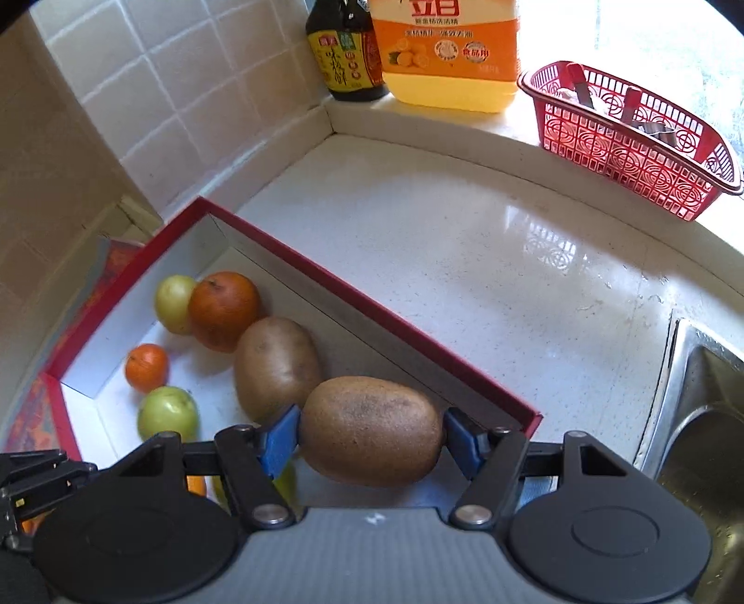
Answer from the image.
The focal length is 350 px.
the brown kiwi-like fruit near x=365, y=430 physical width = 2.1 in
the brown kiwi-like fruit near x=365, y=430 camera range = 4.7 in
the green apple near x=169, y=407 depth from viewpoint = 7.6 in
